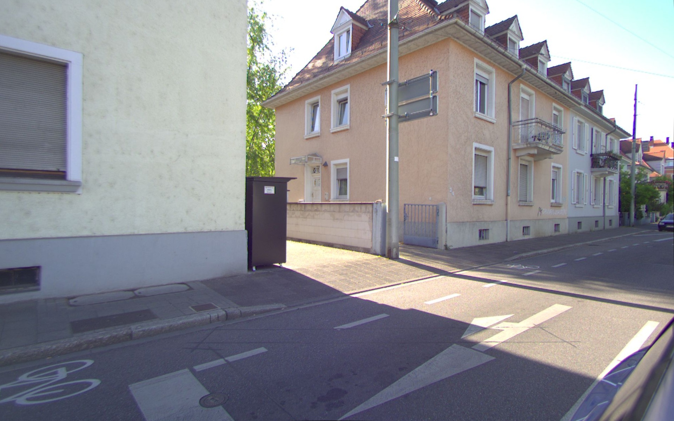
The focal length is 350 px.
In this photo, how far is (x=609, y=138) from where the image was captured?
1000 inches

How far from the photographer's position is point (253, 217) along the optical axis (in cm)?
732

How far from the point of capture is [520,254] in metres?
11.1

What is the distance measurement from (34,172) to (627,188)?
1598 inches

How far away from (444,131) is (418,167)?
61.4 inches

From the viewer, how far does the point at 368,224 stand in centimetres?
1029

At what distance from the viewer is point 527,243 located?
545 inches

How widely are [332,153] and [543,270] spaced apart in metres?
10.6

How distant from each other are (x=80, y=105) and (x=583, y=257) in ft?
44.1

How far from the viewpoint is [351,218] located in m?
10.9

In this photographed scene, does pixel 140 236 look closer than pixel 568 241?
Yes

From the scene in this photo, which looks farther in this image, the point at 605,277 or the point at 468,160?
the point at 468,160

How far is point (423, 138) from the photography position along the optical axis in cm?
1291

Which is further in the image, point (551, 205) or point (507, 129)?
point (551, 205)

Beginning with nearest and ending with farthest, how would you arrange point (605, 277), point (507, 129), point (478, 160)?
1. point (605, 277)
2. point (478, 160)
3. point (507, 129)

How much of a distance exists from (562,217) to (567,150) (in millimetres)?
3711

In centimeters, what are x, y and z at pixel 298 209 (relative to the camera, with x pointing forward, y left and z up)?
(1308, 126, -10)

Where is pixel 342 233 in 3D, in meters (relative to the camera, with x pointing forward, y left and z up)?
(11.21, -0.30, -0.85)

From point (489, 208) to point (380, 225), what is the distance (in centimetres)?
645

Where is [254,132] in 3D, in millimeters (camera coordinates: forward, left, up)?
(29945, 6704, 6124)

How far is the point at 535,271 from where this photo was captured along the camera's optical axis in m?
8.57

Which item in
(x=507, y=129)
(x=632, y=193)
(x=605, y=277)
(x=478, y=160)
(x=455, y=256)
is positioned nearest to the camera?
(x=605, y=277)

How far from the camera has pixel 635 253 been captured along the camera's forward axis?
11975 mm
